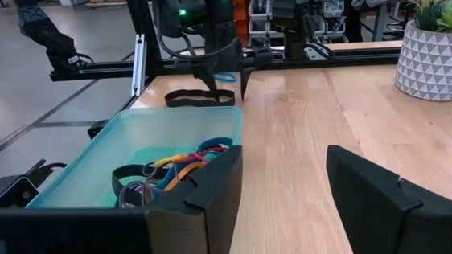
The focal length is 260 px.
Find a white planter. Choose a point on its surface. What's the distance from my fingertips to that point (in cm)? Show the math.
Where the fingertips would meet: at (283, 155), depth ≈ 10.9 cm
White planter: at (440, 58), depth ≈ 44.1 cm
Ahead = object depth - fingertip depth = 44.1 - 10.9 = 33.2 cm
Right of the fingertips ≈ 29.9 cm
Down from the fingertips ≈ -10.8 cm
Distance = sqrt(ahead^2 + right^2 + down^2) = sqrt(33.2^2 + 29.9^2 + (-10.8)^2) = 46.0 cm
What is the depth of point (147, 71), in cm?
63.9
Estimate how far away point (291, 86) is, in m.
0.571
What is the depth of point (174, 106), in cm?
52.6
